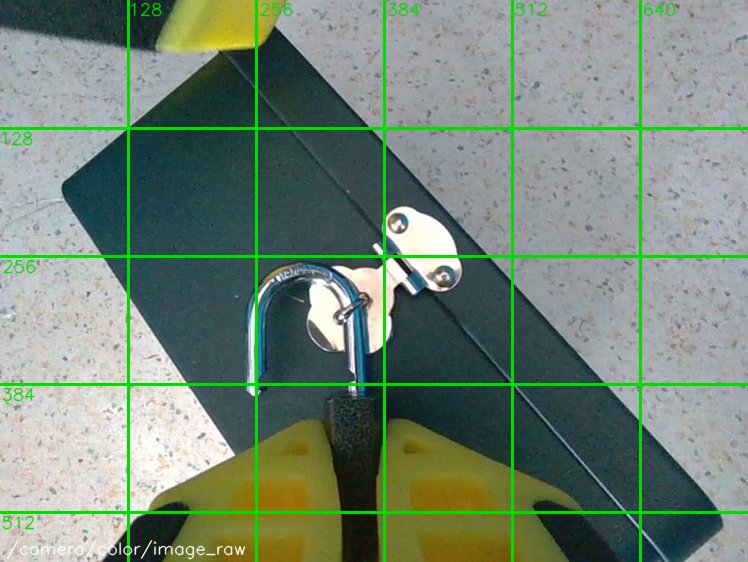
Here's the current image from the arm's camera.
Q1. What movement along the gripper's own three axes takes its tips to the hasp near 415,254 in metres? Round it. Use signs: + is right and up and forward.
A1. +0.01, +0.03, +0.03

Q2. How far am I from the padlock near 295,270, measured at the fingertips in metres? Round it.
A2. 0.04

